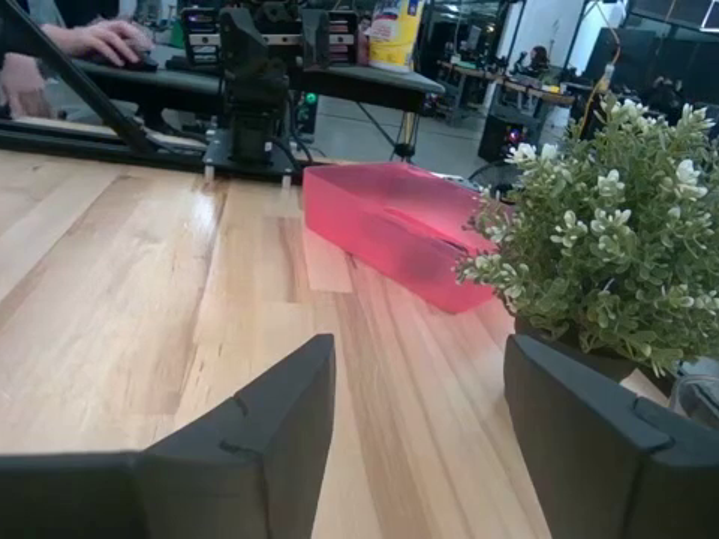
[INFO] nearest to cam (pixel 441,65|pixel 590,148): Pixel 590,148.
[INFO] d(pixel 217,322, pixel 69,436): 13.6 centimetres.
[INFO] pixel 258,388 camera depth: 7.6 centimetres.
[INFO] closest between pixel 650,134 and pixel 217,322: Pixel 650,134.
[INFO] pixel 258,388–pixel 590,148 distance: 27.9 centimetres.
